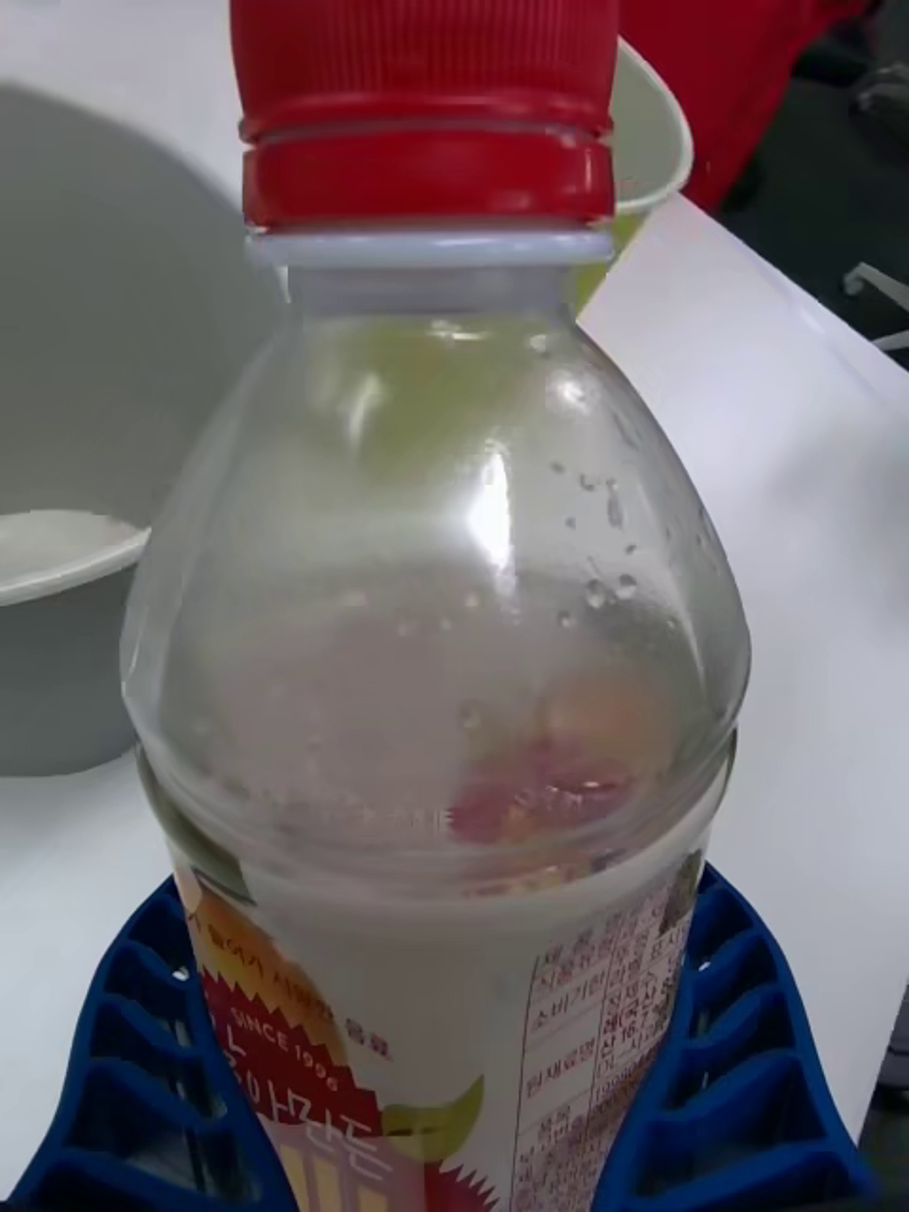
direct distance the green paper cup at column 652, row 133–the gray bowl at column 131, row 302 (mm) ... 284
